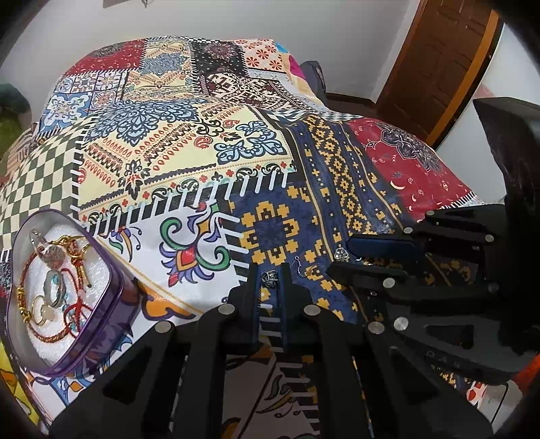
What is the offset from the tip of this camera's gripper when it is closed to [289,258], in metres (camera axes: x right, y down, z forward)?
(0.013, -0.008, 0.006)

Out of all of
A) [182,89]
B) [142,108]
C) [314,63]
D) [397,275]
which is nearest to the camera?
[397,275]

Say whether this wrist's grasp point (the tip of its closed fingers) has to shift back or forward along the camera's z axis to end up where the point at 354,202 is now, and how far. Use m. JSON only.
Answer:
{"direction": "forward", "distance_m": 0.038}

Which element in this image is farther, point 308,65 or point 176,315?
point 308,65

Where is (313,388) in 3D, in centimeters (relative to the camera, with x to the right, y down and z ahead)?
(2.4, 9.5, 8.4)

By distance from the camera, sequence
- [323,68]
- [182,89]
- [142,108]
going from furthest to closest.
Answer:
[323,68], [182,89], [142,108]

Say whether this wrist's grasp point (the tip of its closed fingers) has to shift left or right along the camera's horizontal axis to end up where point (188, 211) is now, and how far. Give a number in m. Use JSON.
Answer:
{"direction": "left", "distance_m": 0.051}

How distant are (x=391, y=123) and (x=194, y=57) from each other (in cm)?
184.4

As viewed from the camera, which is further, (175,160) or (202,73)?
(202,73)

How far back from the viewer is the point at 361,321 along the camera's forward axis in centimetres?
11.6

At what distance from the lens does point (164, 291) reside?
10.5cm

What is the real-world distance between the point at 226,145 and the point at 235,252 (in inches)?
3.11

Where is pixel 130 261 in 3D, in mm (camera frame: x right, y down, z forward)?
(-87, 27, 105)

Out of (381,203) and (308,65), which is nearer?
(381,203)

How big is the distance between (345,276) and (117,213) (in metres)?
0.16

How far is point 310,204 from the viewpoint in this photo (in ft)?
0.50

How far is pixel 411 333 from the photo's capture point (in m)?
0.07

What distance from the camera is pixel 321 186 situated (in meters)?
0.16

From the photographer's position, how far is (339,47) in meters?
1.15

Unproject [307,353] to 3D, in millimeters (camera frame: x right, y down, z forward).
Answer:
(14, 52, 66)

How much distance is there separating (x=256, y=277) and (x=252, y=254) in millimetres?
27

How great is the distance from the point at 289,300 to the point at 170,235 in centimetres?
8.2

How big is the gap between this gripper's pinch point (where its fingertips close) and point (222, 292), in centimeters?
3.4

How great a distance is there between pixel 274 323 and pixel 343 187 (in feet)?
0.39

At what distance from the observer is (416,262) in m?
0.13

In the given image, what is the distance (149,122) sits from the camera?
13.8 cm

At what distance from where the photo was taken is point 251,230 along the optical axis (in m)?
0.13
